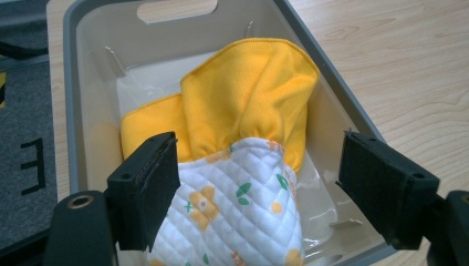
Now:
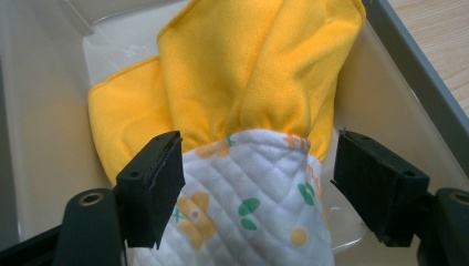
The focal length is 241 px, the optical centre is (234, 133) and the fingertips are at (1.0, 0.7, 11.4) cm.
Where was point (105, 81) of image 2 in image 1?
[137, 109]
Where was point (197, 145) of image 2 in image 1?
[206, 154]
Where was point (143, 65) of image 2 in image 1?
[167, 99]
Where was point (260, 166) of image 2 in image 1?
[252, 161]
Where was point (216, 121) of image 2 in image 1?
[221, 137]
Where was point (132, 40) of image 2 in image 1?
[154, 82]
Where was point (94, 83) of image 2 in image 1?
[127, 111]
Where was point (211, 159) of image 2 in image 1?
[217, 163]
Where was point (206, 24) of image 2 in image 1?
[217, 74]
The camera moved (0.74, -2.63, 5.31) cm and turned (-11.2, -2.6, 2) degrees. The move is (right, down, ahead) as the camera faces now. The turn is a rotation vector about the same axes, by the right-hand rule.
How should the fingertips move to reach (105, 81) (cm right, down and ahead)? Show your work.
In image 1: (137, 109)
Lens distortion: small
Without the rotation = (137, 109) rotated by (11.2, 2.6, -2) degrees = (144, 64)
Parallax in x = 144 - 105 = 39 px
Pixels from centre = 144 - 234 = -90 px
Depth = (focal length · move right - pixels from centre · move ahead) / parallax = (241 · 0.74 - (-90) · 5.31) / 39 = (178.34 - (-477.9)) / 39 = 656.24 / 39 = 16.8 cm
Right of the camera = (x - centre x) · depth / focal length = (105 - 234) · 16.8 / 241 = -9.0 cm
Down from the camera = (y - centre y) · depth / focal length = (81 - 133) · 16.8 / 241 = -3.6 cm
From the fingertips = (right, down, depth) - fingertips = (-9.0, -3.6, 16.8) - (1.0, 0.7, 11.4) = (-10.0, -4.3, 5.4) cm
Would the fingertips close on that exact spot? no
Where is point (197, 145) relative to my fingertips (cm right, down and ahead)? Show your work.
In image 1: (206, 154)
Lens distortion: small
Without the rotation = (206, 154) rotated by (11.2, 2.6, -2) degrees = (217, 108)
Parallax in y = 108 - 145 = -37 px
Pixels from centre = 108 - 133 = -25 px
Depth = (focal length · move down - pixels from centre · move ahead) / parallax = (241 · (-2.63) - (-25) · 5.31) / (-37) = (-633.83 - (-132.75)) / (-37) = -501.08 / (-37) = 13.5 cm
Right of the camera = (x - centre x) · depth / focal length = (197 - 234) · 13.5 / 241 = -2.1 cm
Down from the camera = (y - centre y) · depth / focal length = (145 - 133) · 13.5 / 241 = 0.7 cm
From the fingertips = (right, down, depth) - fingertips = (-2.1, 0.7, 13.5) - (1.0, 0.7, 11.4) = (-3.1, 0.0, 2.1) cm
Would the fingertips close on that exact spot? no
